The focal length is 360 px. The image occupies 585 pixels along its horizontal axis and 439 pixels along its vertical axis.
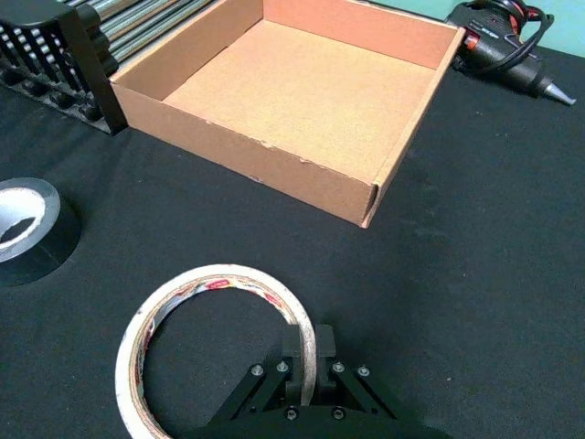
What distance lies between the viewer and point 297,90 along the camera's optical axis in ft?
0.986

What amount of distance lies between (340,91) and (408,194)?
11.6 cm

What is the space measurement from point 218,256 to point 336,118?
0.478 feet

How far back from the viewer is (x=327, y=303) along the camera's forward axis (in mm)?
194

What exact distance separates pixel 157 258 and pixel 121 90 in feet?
0.405

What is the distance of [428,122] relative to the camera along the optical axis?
0.922 feet

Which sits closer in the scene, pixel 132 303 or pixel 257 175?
pixel 132 303

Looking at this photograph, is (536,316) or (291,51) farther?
(291,51)

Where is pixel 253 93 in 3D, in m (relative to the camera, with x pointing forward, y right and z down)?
(0.298, -0.034, -0.109)

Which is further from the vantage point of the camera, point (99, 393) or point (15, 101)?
point (15, 101)

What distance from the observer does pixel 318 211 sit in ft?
0.753

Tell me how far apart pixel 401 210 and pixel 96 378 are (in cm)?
19.3

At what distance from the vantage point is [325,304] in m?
0.194

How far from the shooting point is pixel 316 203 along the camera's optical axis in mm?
227

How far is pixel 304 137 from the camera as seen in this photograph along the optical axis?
0.876 feet

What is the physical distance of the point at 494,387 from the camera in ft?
0.557

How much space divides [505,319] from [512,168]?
11.9 centimetres

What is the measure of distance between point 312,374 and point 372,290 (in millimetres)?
57

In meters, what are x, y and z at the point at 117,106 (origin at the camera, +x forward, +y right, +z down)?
(0.258, -0.128, -0.086)

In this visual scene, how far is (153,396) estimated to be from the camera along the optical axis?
16.7cm

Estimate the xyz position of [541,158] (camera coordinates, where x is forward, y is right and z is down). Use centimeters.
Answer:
(25.9, 17.9, -4.8)

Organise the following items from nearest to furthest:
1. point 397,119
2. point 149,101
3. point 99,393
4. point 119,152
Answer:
1. point 99,393
2. point 149,101
3. point 119,152
4. point 397,119

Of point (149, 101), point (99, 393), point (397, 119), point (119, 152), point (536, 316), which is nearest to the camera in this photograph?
point (99, 393)
